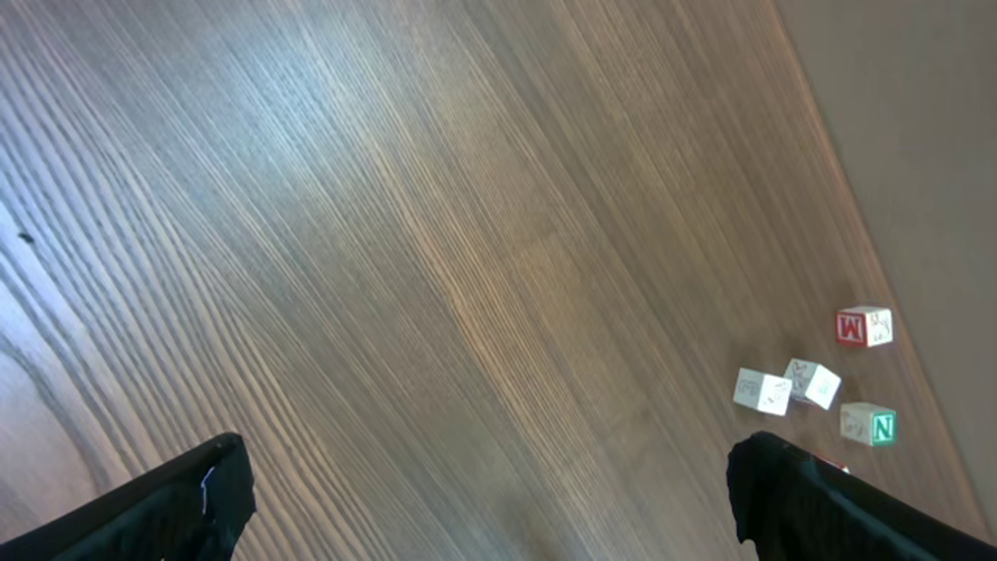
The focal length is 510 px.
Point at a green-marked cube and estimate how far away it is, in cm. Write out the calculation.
Position in the image: (866, 419)
Edges: (869, 404), (869, 444)
Span in the image = 444 - 404 = 40 px
True span ~ 3.6 cm
Depth = focal length * true span / span in the image = 510 * 3.6 / 40 = 45.9 cm
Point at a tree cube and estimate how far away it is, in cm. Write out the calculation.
Position in the image: (764, 390)
Edges: (757, 411), (767, 374)
Span in the image = sqrt((767 - 757)**2 + (411 - 374)**2) = 38 px
True span ~ 3.1 cm
Depth = focal length * true span / span in the image = 510 * 3.1 / 38 = 41.6 cm
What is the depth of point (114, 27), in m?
0.300
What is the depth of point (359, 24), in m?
0.341
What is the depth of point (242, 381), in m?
0.322
